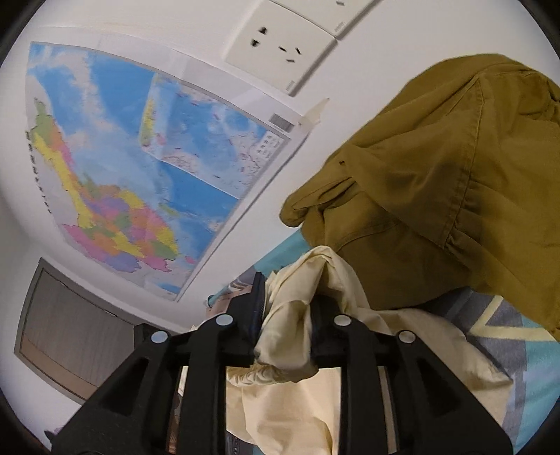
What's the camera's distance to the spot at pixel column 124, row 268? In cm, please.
67.3 centimetres.
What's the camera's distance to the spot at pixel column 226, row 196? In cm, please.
35.0 centimetres.
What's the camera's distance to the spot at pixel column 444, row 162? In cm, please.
10.4 centimetres.
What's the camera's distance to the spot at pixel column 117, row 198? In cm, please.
36.1 centimetres.
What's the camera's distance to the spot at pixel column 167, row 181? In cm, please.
32.7 centimetres.
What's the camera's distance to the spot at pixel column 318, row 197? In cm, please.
22.3 centimetres.
